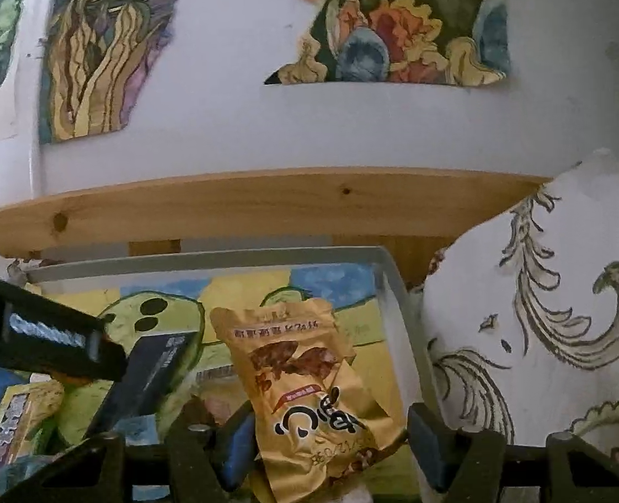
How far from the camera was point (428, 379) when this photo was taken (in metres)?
0.18

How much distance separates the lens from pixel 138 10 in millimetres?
386

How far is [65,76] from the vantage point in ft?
1.34

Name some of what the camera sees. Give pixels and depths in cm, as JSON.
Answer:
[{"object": "floral cushion", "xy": [607, 330], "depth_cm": 14.2}, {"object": "gold foil snack packet", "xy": [309, 401], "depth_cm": 13.8}]

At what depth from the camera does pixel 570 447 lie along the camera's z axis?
0.07 meters

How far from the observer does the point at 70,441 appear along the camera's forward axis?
0.19 metres

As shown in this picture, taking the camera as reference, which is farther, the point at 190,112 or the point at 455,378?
the point at 190,112

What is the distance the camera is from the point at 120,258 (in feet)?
1.14

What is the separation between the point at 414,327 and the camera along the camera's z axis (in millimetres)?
226

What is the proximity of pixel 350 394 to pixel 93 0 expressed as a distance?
0.52 metres

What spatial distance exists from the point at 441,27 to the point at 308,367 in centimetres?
36.8

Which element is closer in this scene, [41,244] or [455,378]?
[455,378]

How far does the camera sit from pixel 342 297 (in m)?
0.31

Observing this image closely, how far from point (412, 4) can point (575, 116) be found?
7.95 inches

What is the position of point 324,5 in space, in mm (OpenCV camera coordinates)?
(10, -254, 368)

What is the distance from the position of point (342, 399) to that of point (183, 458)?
7.7cm

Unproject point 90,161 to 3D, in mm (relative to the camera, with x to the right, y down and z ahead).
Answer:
(-254, -112, 427)

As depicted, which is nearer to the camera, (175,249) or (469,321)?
(469,321)
